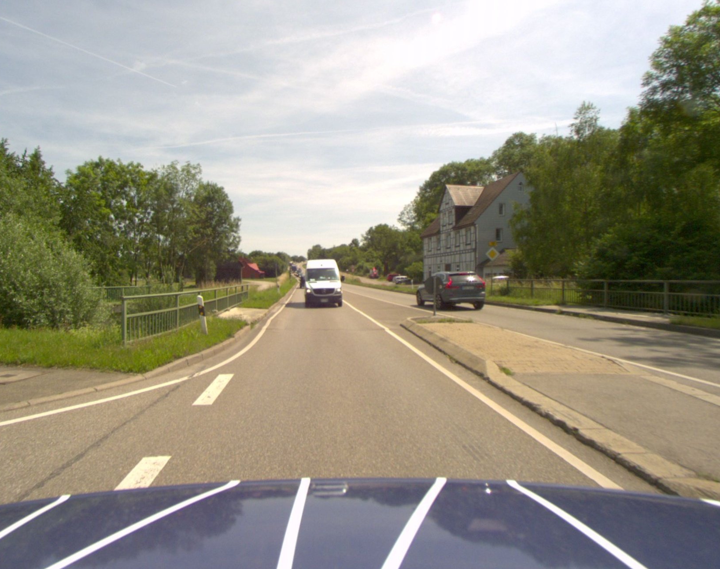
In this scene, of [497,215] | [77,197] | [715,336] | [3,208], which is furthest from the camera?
[497,215]

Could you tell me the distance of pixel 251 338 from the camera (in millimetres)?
10767

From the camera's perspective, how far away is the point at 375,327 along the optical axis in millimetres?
12956

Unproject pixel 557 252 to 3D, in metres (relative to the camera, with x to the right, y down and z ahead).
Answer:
(15.11, -2.54, 34.13)

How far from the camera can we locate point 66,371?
19.8ft

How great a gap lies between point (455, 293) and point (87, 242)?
80.9 feet

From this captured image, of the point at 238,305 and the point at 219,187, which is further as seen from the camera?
the point at 219,187

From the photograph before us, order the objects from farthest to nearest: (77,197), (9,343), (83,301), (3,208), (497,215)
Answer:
(497,215) → (77,197) → (3,208) → (83,301) → (9,343)

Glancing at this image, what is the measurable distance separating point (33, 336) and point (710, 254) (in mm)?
22094

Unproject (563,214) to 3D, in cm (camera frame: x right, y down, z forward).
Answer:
(1302, -462, 2847)

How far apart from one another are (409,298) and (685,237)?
15.0 m

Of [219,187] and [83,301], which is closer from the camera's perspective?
[83,301]

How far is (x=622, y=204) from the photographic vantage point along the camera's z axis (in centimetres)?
2815

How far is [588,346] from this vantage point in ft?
31.5

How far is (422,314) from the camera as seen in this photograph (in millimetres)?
17071

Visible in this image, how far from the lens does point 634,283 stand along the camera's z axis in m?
17.4

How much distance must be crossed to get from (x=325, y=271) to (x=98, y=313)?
1331 centimetres

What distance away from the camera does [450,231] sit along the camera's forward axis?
2220 inches

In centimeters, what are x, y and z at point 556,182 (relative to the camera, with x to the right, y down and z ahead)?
(1305, -704, 2951)

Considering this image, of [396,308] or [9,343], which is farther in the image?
[396,308]

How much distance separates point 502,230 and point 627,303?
3463 cm

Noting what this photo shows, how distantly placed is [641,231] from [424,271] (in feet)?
153

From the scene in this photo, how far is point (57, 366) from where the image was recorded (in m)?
6.17
